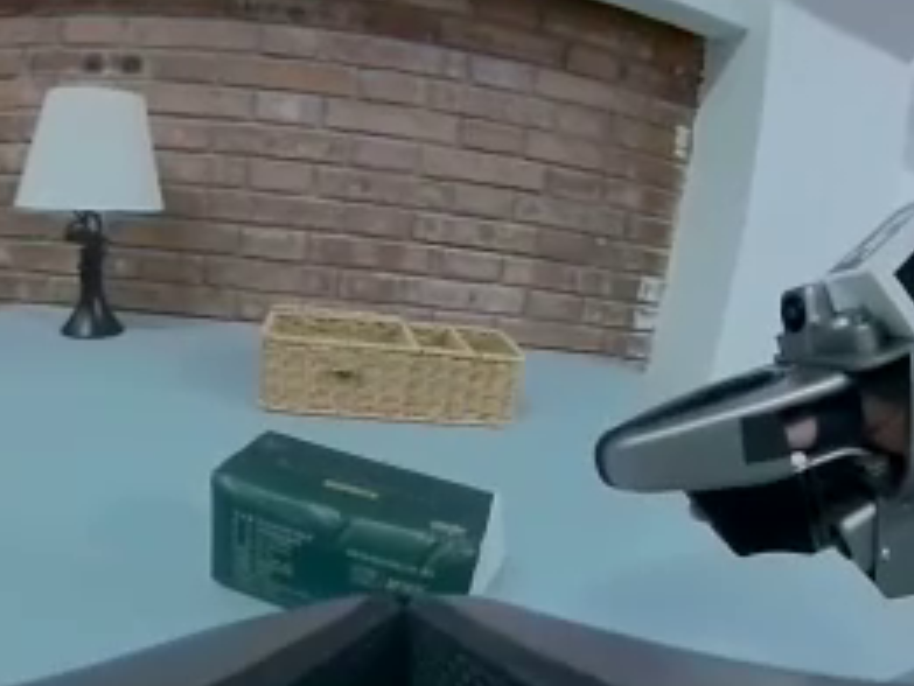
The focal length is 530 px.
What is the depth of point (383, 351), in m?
0.579
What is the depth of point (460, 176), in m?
0.919
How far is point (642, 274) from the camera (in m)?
1.016
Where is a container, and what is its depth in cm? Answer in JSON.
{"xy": [386, 365], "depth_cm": 58.3}
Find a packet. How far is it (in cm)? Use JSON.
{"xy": [348, 516], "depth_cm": 27.8}
